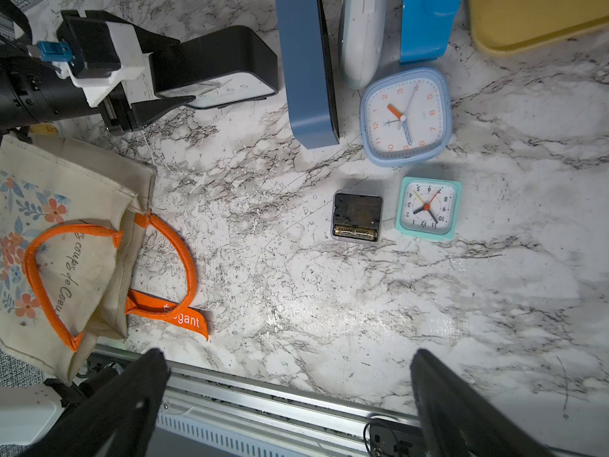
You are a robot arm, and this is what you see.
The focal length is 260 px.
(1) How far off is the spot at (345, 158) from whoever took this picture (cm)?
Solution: 34.6 cm
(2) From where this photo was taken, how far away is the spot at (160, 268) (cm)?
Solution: 46.4 cm
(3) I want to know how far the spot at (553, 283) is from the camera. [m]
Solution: 0.292 m
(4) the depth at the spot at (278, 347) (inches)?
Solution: 15.8 in
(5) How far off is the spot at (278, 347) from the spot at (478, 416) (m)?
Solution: 0.368 m
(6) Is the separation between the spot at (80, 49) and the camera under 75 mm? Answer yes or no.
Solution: no
